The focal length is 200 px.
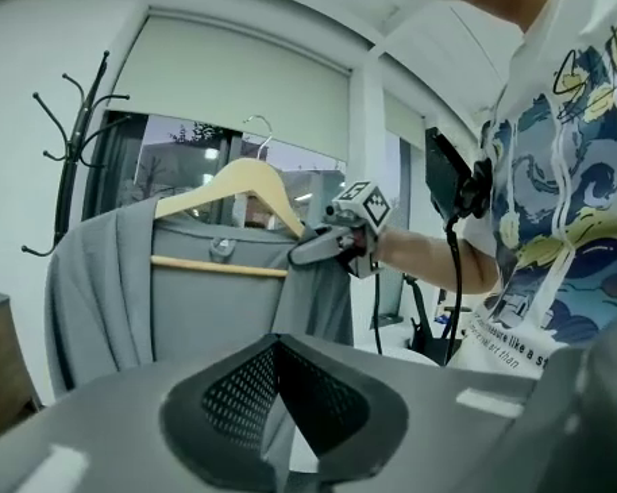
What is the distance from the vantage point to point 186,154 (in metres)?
0.929

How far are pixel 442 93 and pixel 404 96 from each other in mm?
431

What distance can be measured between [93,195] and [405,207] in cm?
222.6

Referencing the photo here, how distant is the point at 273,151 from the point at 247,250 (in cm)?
108.1

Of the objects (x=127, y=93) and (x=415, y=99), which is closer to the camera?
(x=127, y=93)

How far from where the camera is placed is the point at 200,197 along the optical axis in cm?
22.5

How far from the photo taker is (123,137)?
74.9 cm

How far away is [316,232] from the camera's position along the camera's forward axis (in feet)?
1.099

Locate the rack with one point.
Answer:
[74,150]

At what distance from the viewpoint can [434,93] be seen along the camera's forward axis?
152.2 cm

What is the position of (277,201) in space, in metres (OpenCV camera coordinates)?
(-0.044, -0.064, 0.284)

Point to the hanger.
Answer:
(231, 185)

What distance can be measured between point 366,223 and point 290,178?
1.046 m

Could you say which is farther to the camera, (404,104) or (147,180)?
(404,104)

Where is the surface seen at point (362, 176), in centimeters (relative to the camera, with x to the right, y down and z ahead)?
(32.5, -41.1, 116.6)

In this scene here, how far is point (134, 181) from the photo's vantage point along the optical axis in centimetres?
82.2

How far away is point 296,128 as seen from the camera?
3.596 ft

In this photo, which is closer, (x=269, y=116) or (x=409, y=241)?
(x=409, y=241)

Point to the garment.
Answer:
[204,300]

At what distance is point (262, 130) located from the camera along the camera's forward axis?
3.297 ft
